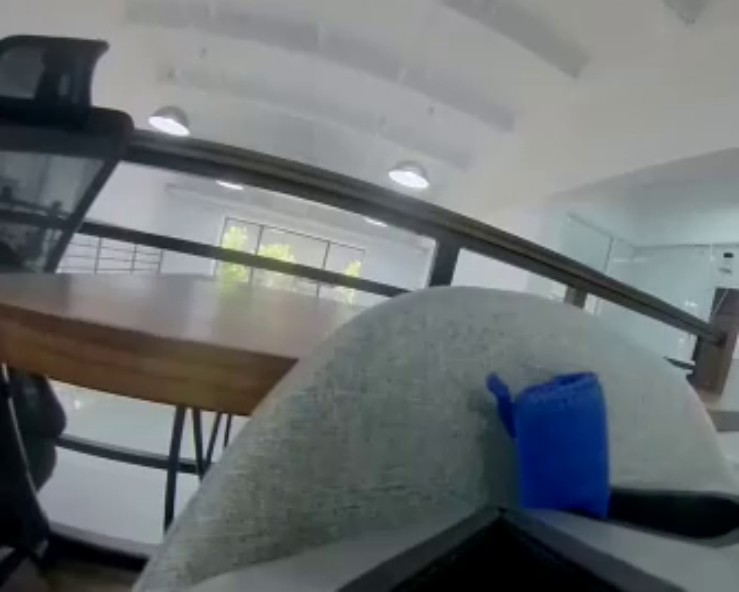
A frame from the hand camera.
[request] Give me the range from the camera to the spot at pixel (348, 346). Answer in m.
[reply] 0.12 metres.
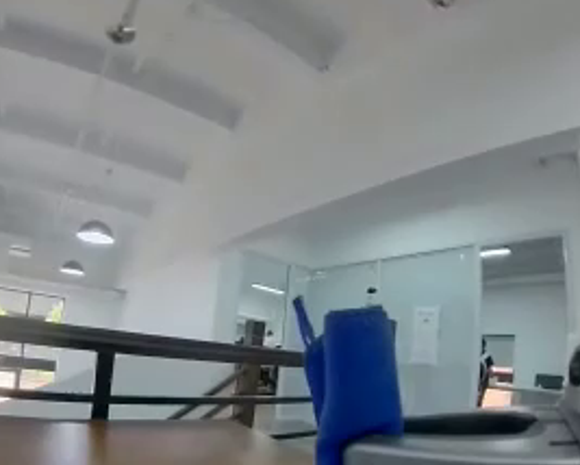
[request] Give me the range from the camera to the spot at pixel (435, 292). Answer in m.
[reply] 3.72 metres.
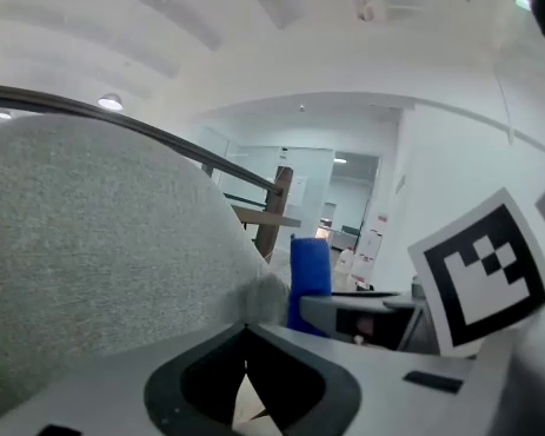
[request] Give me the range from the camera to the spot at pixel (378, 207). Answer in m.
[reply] 2.77 metres.
